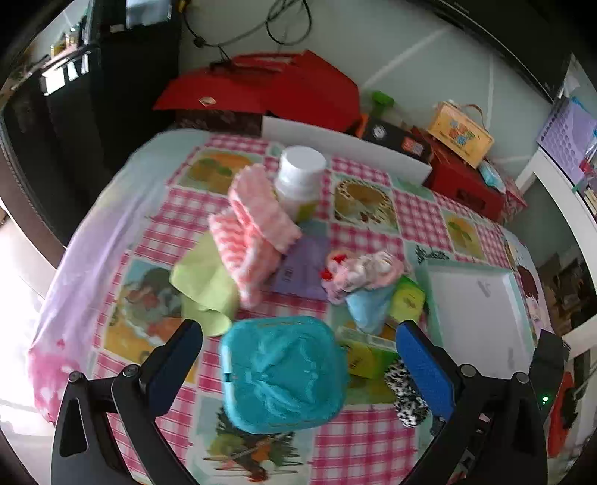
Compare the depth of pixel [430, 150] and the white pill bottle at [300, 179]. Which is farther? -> Pixel [430, 150]
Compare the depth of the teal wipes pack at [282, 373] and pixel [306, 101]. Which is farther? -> Pixel [306, 101]
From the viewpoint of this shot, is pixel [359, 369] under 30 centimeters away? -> Yes
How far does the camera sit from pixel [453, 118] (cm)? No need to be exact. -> 48 centimeters
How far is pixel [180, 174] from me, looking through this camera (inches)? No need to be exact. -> 13 inches
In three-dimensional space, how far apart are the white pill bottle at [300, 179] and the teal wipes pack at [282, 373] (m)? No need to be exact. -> 0.19 meters
